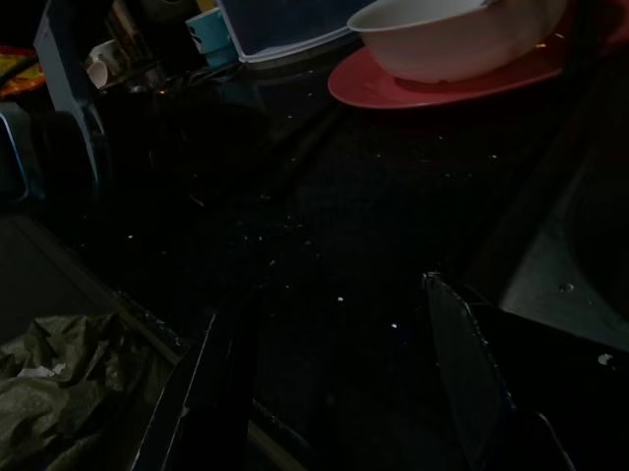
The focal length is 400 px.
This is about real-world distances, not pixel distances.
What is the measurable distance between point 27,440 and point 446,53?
889 millimetres

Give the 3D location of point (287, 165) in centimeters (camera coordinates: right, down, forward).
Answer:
(-1.6, -3.7, 23.7)

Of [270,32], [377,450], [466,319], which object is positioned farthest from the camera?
[270,32]

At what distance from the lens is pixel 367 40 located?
0.268 meters

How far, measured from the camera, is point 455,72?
24.6cm

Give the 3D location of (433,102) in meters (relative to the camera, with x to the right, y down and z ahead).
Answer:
(0.066, -0.069, 0.220)

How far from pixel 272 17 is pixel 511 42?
0.374 m

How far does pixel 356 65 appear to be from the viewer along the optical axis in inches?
12.97

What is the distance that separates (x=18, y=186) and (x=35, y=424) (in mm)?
707

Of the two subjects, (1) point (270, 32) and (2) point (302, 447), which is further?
(1) point (270, 32)

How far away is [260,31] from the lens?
0.536 m

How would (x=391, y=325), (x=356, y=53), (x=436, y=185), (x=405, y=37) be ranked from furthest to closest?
(x=356, y=53)
(x=405, y=37)
(x=436, y=185)
(x=391, y=325)

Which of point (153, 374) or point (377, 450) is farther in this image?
point (153, 374)

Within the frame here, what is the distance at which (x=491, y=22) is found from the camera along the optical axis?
0.219m

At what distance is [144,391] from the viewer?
33.78 inches

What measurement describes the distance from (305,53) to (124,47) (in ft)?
1.312

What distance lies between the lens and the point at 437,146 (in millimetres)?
203

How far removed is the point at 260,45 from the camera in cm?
54.7

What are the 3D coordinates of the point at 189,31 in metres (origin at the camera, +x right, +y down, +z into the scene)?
(-0.217, -0.339, 0.695)

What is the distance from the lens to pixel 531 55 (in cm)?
24.3

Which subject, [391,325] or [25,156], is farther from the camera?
[25,156]

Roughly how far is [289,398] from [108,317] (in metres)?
0.912

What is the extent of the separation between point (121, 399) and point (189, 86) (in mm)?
640
